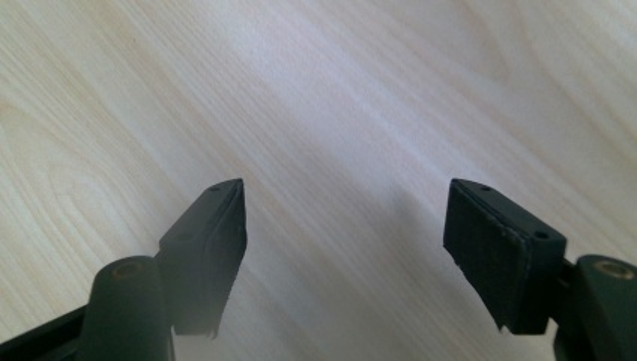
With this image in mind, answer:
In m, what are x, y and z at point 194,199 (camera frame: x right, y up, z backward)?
(-0.053, -0.008, -0.140)

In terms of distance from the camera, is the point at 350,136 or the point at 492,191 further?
the point at 350,136

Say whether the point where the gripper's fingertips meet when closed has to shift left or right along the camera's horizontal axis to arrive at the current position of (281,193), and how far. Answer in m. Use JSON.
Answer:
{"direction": "left", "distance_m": 0.024}

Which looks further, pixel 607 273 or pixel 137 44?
pixel 137 44

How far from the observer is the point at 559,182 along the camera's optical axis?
13.1cm

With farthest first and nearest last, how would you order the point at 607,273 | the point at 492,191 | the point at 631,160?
the point at 631,160
the point at 492,191
the point at 607,273

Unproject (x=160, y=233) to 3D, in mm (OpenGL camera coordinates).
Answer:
(-68, -23, -140)

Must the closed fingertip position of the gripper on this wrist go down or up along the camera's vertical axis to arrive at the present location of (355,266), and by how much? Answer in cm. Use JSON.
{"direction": "down", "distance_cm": 2.9}

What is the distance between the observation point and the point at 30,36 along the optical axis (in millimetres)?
147

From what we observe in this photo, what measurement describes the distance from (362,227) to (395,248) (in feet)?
0.052

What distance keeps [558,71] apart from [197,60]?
152 millimetres

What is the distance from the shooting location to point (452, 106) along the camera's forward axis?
13.5cm

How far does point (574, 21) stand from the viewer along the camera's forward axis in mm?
133

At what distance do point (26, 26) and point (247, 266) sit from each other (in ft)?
0.486

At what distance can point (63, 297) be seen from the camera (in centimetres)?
14.1

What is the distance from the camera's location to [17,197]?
0.144 m

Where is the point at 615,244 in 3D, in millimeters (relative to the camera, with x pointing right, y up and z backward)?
(117, -25, -128)

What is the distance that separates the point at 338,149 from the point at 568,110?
9.5 cm

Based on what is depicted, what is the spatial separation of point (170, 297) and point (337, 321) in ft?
0.274

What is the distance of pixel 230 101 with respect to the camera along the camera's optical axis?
14.1cm

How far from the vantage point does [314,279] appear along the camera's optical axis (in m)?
0.136

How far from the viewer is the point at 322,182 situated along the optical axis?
137 millimetres

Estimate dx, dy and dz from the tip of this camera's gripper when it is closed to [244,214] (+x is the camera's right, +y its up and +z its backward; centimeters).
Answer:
(-3.2, -0.4, 0.8)

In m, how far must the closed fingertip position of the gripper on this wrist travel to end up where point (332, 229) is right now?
0.028

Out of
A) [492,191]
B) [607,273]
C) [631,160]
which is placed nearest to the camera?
[607,273]

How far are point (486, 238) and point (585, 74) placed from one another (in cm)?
10.3
